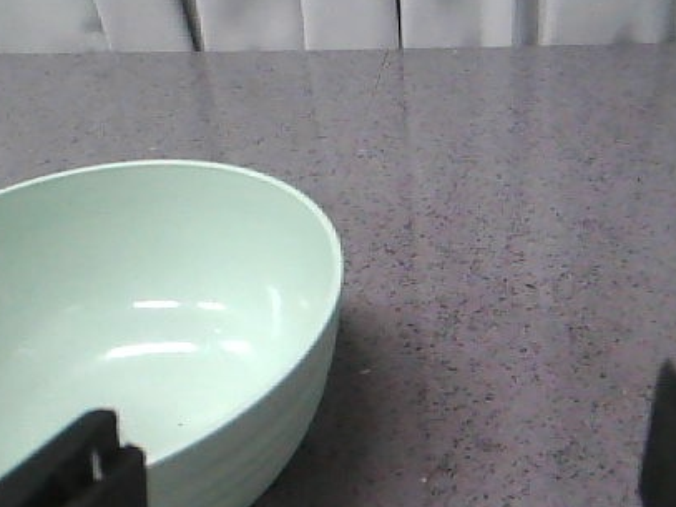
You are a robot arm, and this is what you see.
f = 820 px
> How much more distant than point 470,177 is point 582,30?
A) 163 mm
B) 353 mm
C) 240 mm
A
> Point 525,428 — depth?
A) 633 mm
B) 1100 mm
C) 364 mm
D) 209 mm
C
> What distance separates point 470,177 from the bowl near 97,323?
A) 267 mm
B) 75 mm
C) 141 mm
A
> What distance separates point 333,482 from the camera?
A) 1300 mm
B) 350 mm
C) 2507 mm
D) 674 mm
B
